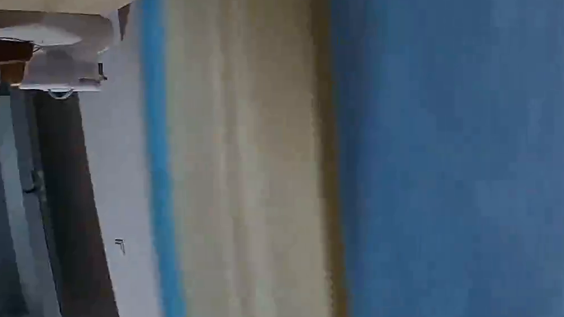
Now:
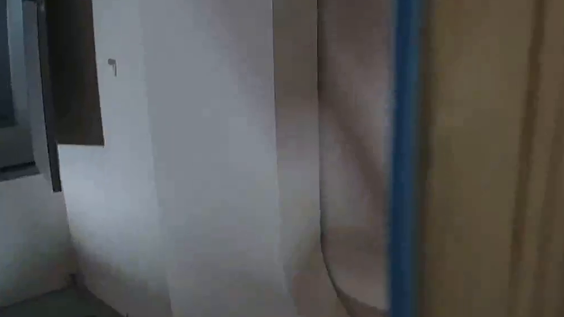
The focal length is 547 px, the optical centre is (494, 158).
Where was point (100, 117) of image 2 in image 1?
[113, 298]
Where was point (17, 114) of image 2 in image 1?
[29, 303]
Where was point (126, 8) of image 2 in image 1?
[127, 189]
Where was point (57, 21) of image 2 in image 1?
[60, 209]
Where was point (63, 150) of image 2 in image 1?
out of view
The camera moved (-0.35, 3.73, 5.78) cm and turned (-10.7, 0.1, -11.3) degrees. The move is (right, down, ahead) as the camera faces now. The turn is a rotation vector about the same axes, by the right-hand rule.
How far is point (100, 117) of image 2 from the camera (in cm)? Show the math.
In image 1: (113, 298)
Lens distortion: too large to triangulate
Depth by eye: about 291.8 cm
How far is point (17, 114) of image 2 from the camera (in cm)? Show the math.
In image 1: (29, 303)
Lens distortion: too large to triangulate
Depth by eye: about 447.7 cm
